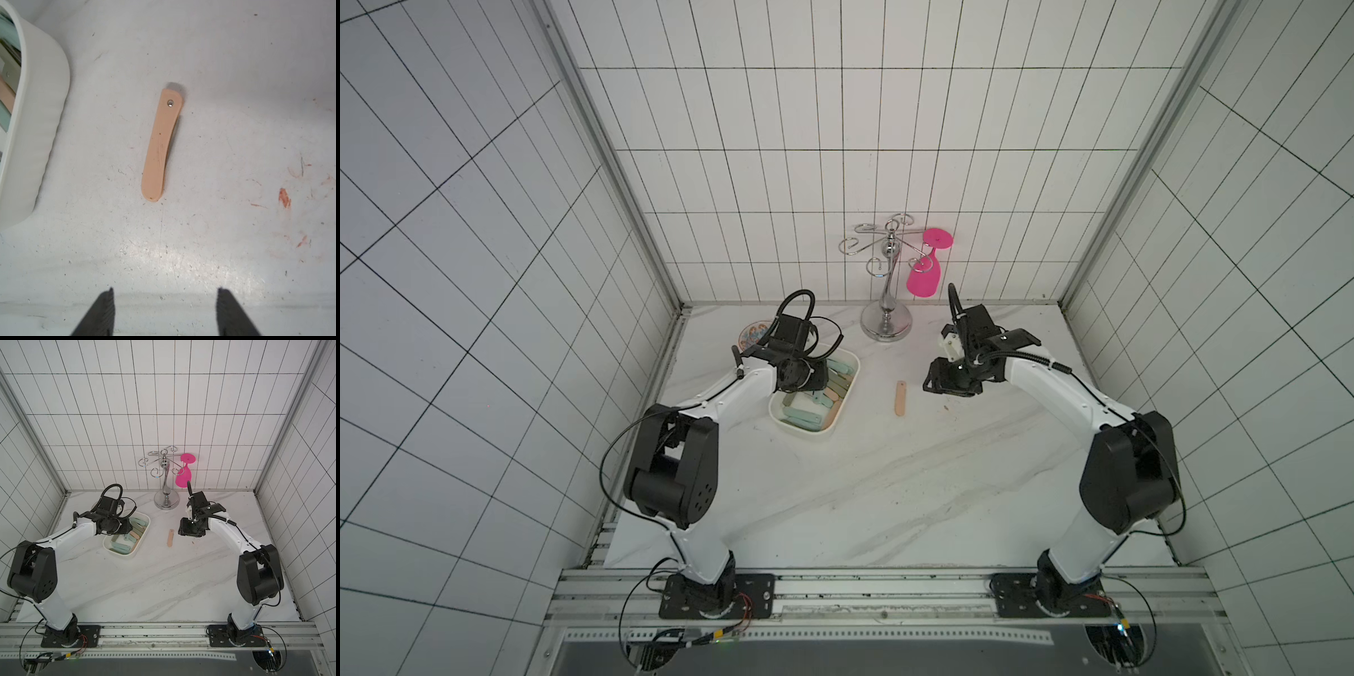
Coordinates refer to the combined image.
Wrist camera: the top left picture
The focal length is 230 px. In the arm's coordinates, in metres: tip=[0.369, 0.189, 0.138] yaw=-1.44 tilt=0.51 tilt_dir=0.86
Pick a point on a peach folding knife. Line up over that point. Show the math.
Peach folding knife: at (161, 144)
Where the gripper would land: (210, 222)
Error right in the image ≈ -0.045 m
Error up in the image ≈ 0.066 m
Image right, in the arm's axes = (cos(yaw), sin(yaw)) = (cos(-1.44), sin(-1.44)) = (0.130, -0.991)
Image up, in the arm's axes = (-sin(yaw), cos(yaw)) = (0.991, 0.130)
Move = error right × image right + error up × image up = -0.045 × (0.130, -0.991) + 0.066 × (0.991, 0.130) = (0.060, 0.053) m
New position = tip + move = (0.369, 0.189) + (0.060, 0.053) = (0.429, 0.242) m
Distance to move = √(0.060² + 0.053²) = 0.080 m
Lined up to begin with (within 0.02 m)? 0.080 ≥ 0.02, so no
